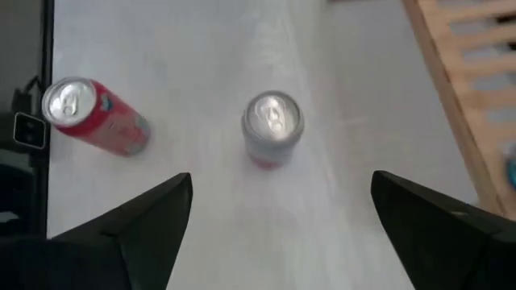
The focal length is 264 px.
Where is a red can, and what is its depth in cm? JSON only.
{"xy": [93, 115], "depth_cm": 26.3}
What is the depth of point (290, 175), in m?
0.365
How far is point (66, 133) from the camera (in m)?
0.270
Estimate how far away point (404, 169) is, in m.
0.365
